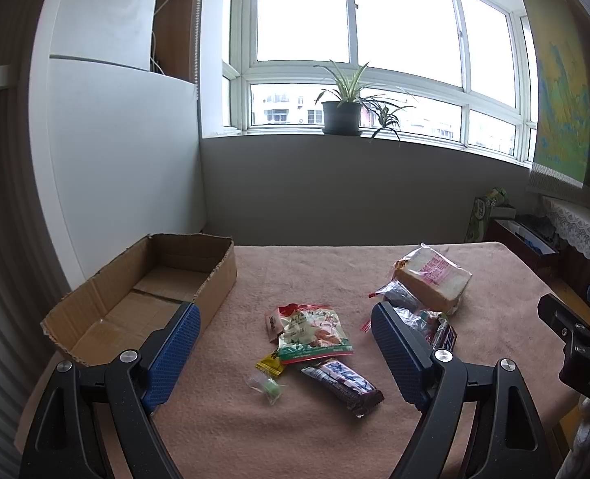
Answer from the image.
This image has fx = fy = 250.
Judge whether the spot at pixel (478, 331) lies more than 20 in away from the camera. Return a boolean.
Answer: False
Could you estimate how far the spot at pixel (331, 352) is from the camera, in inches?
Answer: 9.4
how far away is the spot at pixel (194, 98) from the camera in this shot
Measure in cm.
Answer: 69.3
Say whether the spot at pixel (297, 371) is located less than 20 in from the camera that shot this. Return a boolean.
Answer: True
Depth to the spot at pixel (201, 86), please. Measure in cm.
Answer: 71.5
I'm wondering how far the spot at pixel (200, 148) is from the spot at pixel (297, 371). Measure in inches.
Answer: 31.7
